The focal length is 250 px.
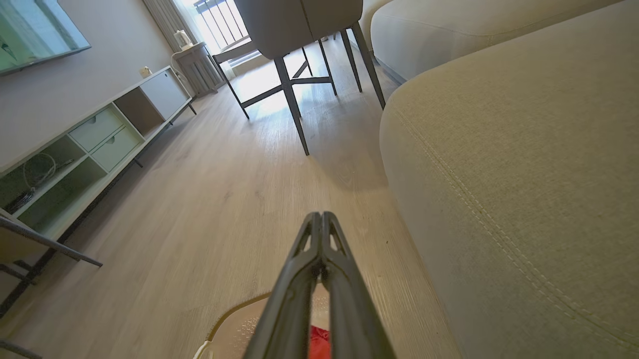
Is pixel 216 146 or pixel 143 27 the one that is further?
pixel 143 27

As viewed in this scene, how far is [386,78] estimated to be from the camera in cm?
146.4

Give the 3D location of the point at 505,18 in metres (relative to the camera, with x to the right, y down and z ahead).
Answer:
(0.438, -0.376, 0.557)

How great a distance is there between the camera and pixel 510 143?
25.0cm

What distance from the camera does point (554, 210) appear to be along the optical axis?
0.637 ft

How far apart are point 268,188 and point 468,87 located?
833 mm

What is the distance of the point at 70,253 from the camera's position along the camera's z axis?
108.5 cm

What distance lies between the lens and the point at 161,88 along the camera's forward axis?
2299 mm

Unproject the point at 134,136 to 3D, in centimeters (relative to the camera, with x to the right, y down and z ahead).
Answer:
(-140.3, -32.2, 184.8)

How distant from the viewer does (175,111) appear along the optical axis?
240.4cm

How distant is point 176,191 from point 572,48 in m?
1.60

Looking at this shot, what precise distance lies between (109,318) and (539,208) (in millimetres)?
1188

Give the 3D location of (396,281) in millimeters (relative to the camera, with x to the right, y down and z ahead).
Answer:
(173, 231, 547)

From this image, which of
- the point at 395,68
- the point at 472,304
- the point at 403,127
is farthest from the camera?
the point at 395,68

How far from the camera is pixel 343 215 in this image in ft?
2.49

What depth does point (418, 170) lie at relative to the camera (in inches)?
13.84

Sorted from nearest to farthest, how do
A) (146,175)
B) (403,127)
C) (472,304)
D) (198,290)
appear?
(472,304), (403,127), (198,290), (146,175)

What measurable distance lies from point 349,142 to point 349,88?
641 mm

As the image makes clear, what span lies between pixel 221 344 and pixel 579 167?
0.57 metres

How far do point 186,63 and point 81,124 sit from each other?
2.22 m

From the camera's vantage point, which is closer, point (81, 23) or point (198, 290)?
point (198, 290)

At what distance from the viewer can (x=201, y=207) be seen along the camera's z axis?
114.9 centimetres
